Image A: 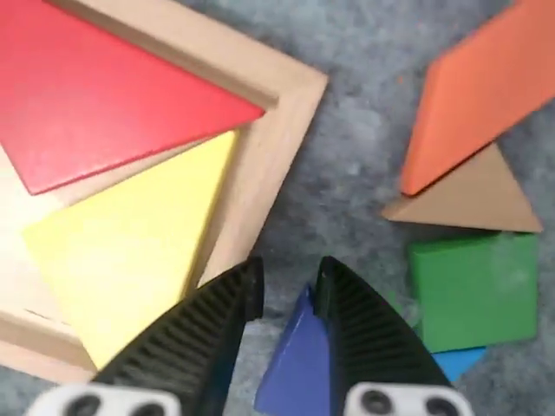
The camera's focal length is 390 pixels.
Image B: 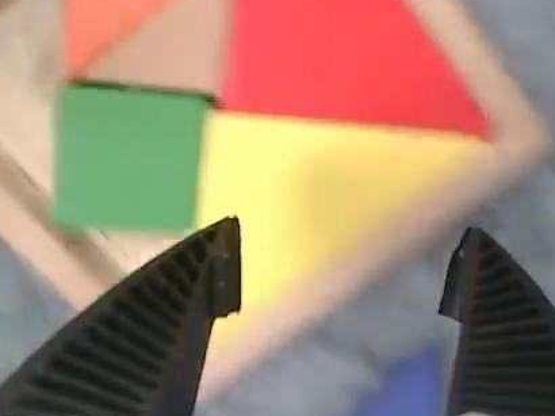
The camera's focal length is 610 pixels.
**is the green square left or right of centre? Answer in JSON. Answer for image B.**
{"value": "left"}

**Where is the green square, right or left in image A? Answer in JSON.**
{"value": "right"}

